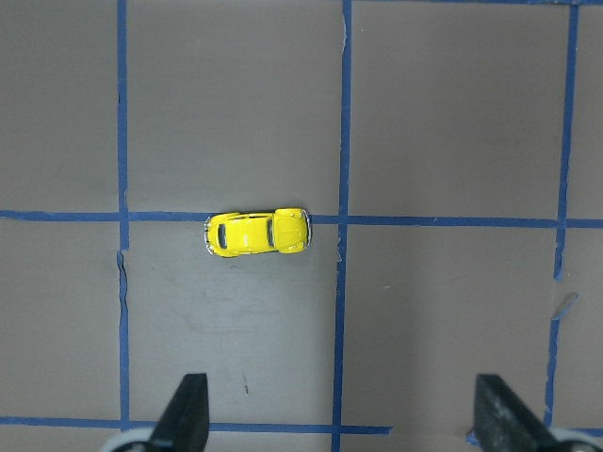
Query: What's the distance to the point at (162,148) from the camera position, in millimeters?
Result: 477 millimeters.
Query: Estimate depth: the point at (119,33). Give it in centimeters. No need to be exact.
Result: 47 centimeters.
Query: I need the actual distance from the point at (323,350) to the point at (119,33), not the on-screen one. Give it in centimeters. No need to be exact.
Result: 41 centimeters.
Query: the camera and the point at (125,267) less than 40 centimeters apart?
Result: No.
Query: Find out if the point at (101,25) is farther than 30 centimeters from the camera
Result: Yes.
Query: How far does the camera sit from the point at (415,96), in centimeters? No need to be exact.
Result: 47 centimeters.
